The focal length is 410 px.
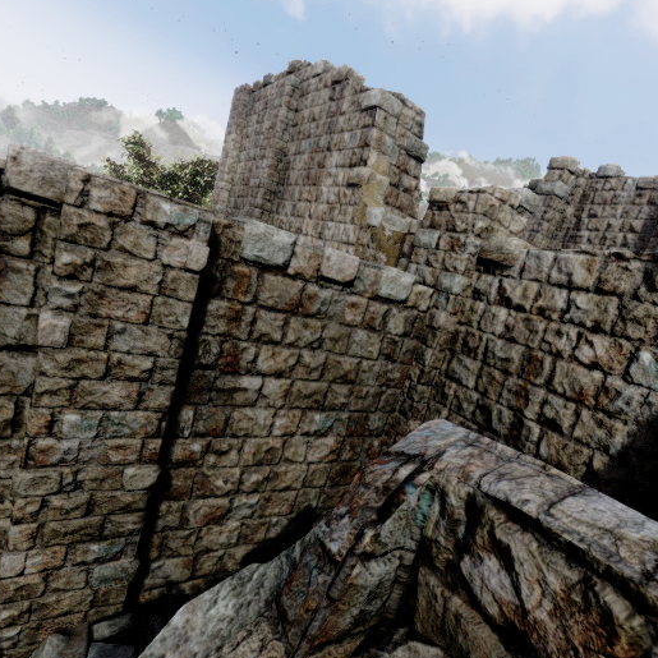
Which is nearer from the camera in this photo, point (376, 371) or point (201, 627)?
point (201, 627)

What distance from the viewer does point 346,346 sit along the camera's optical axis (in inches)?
251

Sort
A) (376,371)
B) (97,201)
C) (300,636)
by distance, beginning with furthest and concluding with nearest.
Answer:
(376,371), (97,201), (300,636)

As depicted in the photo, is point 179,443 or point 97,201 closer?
point 97,201

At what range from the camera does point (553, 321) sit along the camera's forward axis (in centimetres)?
558

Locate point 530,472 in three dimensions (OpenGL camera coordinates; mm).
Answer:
(584, -413, -1127)

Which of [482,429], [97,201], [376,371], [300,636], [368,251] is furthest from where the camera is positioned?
[368,251]

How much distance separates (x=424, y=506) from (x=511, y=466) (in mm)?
286

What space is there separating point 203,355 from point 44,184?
233cm

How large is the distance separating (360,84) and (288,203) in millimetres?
4005

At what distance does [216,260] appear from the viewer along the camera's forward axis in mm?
5019

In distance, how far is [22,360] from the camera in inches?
170

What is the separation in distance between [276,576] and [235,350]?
13.5 ft

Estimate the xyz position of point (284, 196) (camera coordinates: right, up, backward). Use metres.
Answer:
(-1.41, 4.31, -13.68)

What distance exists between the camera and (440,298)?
22.9ft

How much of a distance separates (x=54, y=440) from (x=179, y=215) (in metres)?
2.65

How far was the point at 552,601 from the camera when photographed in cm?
88

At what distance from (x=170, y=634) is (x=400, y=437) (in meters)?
6.06

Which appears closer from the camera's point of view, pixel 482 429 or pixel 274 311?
pixel 274 311

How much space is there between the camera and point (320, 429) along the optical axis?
21.5 ft

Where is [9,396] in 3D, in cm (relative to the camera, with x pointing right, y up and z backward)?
(-325, -70, -435)

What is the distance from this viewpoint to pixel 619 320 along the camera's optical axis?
490 cm

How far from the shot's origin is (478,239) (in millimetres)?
6705
